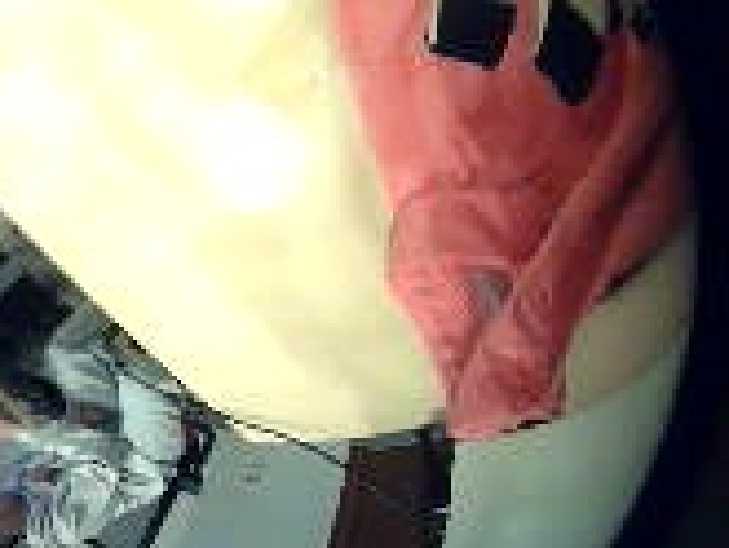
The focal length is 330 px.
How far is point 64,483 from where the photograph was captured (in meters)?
0.64

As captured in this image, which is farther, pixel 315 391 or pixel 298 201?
pixel 315 391

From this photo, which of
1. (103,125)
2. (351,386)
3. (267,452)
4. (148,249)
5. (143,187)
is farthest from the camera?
(267,452)

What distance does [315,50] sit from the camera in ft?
0.58

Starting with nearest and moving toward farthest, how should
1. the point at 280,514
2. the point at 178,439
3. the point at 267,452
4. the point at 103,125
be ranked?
1. the point at 103,125
2. the point at 178,439
3. the point at 280,514
4. the point at 267,452

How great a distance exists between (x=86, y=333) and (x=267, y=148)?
96.1 centimetres

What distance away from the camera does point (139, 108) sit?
0.17m

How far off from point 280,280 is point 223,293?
0.06 m

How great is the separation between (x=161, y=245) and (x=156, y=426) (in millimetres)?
826

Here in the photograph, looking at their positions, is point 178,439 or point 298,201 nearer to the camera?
point 298,201

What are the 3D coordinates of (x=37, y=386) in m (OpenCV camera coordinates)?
(-1.482, 0.680, 1.077)

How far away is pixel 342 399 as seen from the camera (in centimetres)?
41.2

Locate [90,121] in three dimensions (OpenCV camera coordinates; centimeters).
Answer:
(-17.8, -11.6, 16.7)

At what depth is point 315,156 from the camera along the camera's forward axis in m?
0.22

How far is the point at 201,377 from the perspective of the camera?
39.2 cm

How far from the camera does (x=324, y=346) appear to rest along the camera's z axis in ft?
1.13

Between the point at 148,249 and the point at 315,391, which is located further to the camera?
the point at 315,391

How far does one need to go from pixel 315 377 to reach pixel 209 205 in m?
0.23

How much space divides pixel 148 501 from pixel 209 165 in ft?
4.07

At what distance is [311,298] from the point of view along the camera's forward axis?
300 millimetres

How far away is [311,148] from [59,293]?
6.177ft

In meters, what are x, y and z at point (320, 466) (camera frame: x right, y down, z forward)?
(-0.108, 0.979, 1.748)

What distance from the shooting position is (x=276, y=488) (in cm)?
169.5
